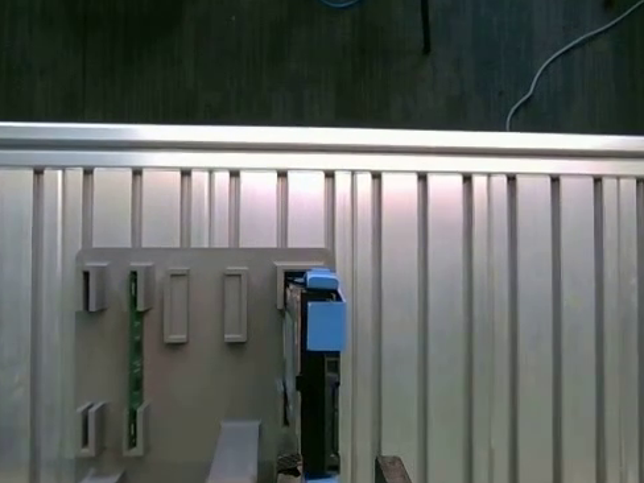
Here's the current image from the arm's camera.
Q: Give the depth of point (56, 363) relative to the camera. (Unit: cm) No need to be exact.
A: Approx. 41 centimeters
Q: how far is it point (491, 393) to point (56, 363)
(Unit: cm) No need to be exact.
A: Approx. 36 centimeters
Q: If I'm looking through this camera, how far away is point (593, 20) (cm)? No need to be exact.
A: Approx. 139 centimeters
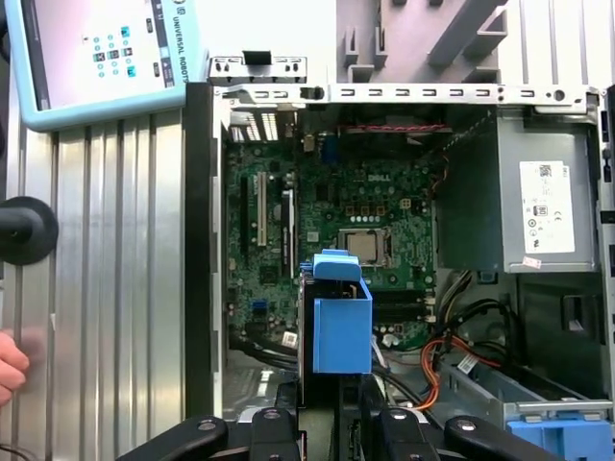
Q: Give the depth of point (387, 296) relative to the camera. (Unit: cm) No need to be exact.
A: Approx. 44 centimeters
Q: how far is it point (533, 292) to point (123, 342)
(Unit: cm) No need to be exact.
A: Approx. 48 centimeters
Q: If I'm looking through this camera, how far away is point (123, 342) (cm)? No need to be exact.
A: Approx. 45 centimeters
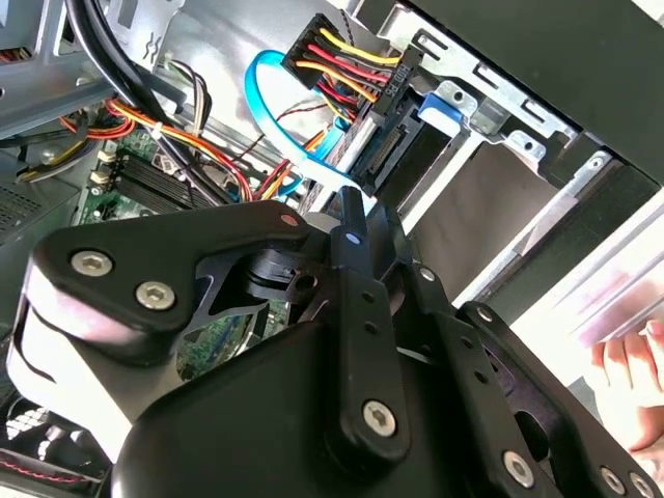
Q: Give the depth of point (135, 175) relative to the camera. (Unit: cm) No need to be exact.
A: Approx. 33 centimeters
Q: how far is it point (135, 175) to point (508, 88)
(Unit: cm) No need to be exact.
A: Approx. 29 centimeters
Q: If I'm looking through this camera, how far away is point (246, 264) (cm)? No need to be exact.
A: Approx. 11 centimeters
